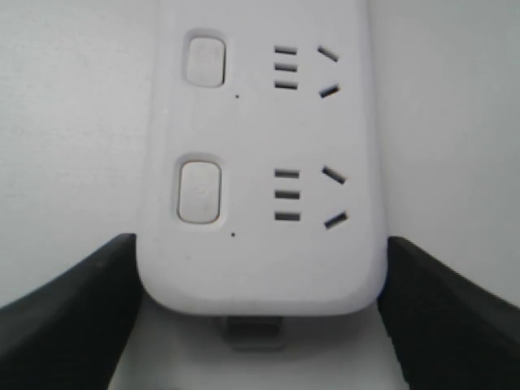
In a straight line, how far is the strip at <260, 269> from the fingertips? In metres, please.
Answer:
0.026
